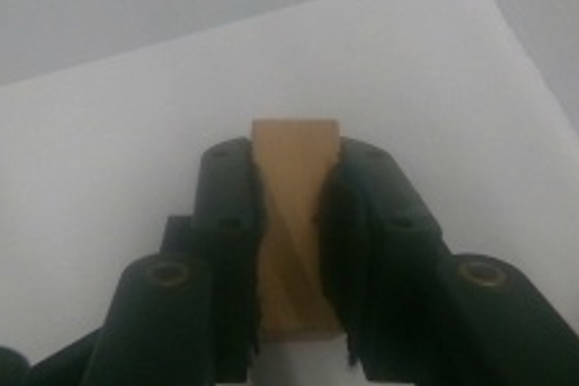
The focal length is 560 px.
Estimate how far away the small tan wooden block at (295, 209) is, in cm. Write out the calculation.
Real span ≈ 3.8 cm
Edge pixels: (295, 119), (295, 338)
Span in the image = 338 - 119 = 219 px
Depth = focal length × real span / span in the image = 560 × 3.8 / 219 = 9.7 cm
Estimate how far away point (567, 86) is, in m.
0.127
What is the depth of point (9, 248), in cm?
11.1
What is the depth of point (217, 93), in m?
0.124
